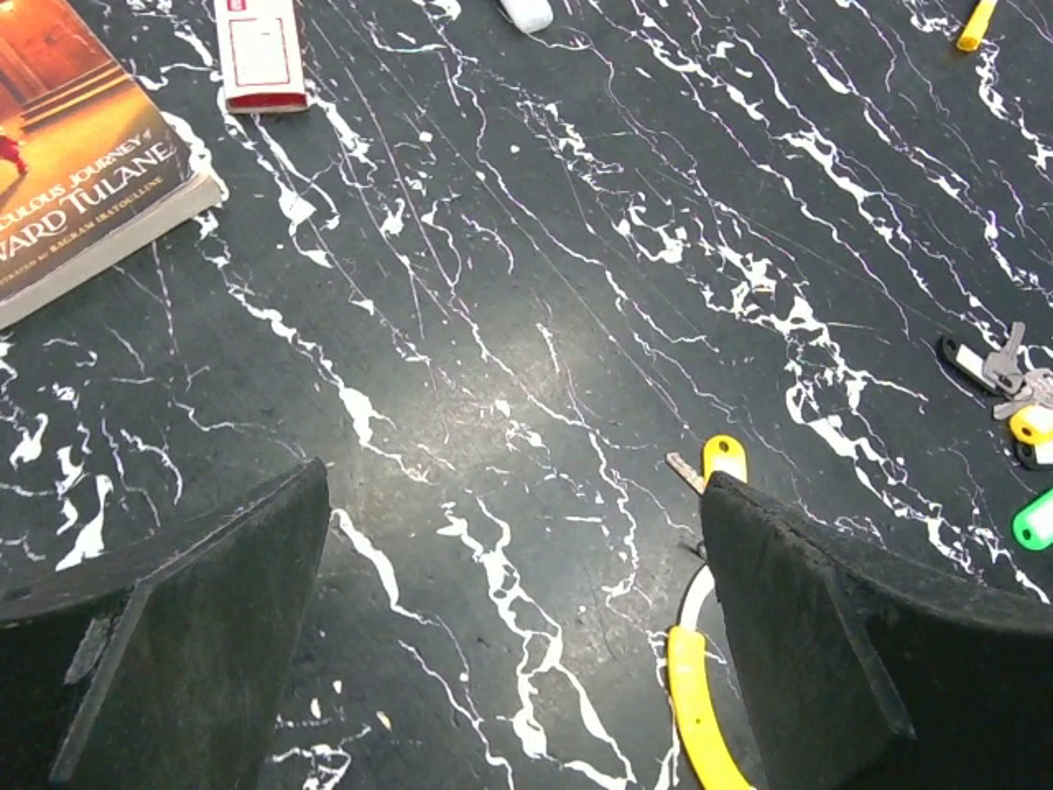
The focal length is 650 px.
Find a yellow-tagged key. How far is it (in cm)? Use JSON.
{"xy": [721, 453], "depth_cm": 33.0}
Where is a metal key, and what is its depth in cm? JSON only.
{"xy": [1037, 394], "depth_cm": 37.7}
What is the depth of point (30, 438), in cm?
27.0
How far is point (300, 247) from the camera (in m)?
0.315
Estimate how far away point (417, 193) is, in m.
0.335
